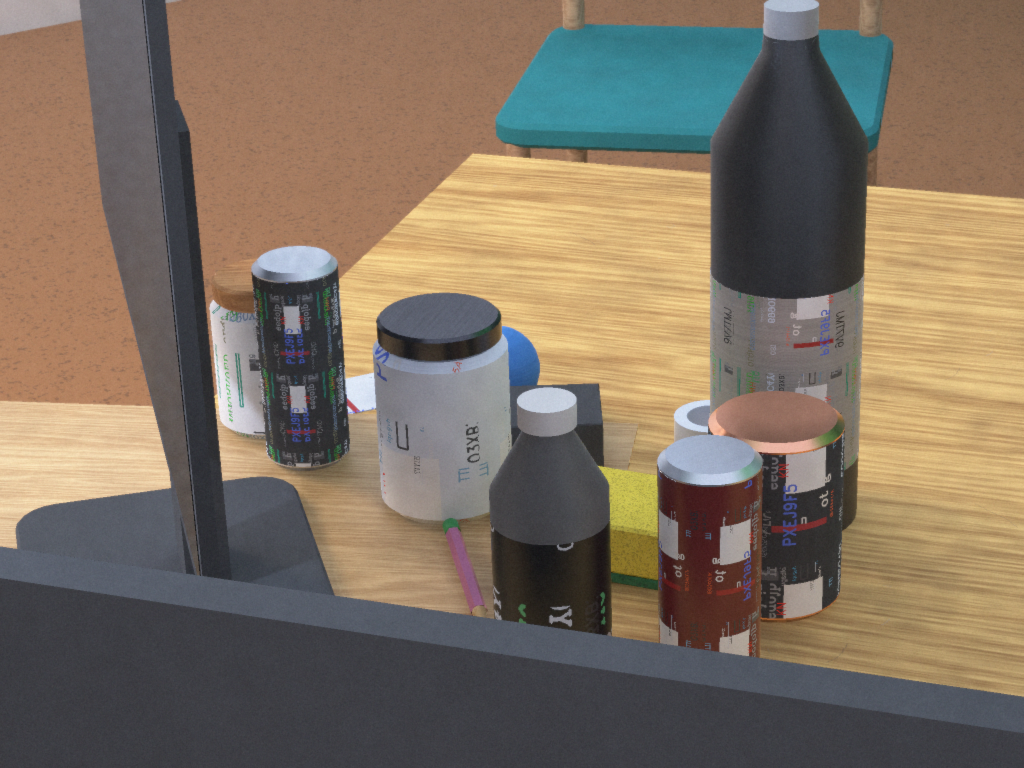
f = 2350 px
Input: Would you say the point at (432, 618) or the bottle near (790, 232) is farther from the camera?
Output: The bottle near (790, 232)
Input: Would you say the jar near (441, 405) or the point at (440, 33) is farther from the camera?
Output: The point at (440, 33)
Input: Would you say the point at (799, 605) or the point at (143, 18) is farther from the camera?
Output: The point at (799, 605)
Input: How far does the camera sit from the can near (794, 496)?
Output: 1.25 meters
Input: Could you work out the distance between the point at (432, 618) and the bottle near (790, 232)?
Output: 0.58 meters
